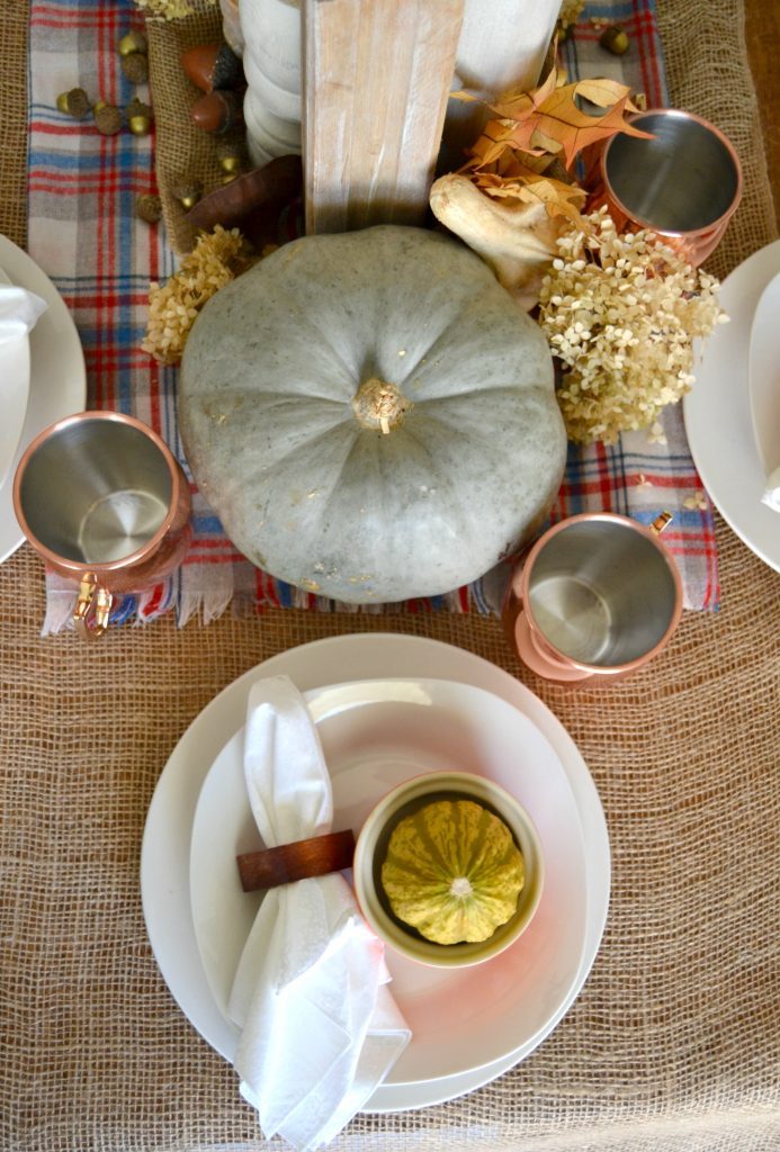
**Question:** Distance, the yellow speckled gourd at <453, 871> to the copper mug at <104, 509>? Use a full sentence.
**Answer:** Taking depth into account, the yellow speckled gourd at <453, 871> and the copper mug at <104, 509> are 12.1 inches apart.

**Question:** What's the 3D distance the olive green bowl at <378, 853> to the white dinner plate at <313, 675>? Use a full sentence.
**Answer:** The segment joining the olive green bowl at <378, 853> and the white dinner plate at <313, 675> has a length of 4.8 inches.

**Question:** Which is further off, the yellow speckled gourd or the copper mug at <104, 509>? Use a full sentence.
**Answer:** Of the two, the yellow speckled gourd and the copper mug at <104, 509>, the farther is the copper mug.

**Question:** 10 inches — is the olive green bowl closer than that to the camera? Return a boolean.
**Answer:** false

